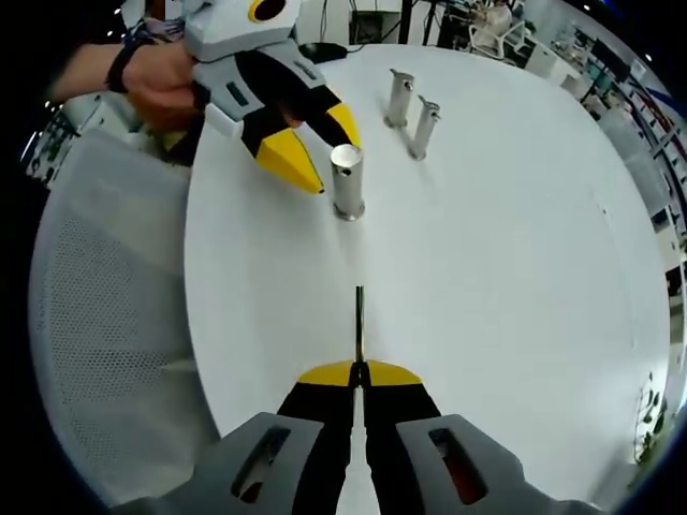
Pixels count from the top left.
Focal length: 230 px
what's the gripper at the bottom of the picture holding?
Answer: a thin metal rod
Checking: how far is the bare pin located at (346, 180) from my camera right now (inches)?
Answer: Its depth is about 5.2 inches.
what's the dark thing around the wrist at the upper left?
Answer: a black wristband or watch
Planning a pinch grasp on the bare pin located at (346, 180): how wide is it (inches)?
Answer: Best guess: 0.7 inches.
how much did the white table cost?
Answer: can't tell from the photo
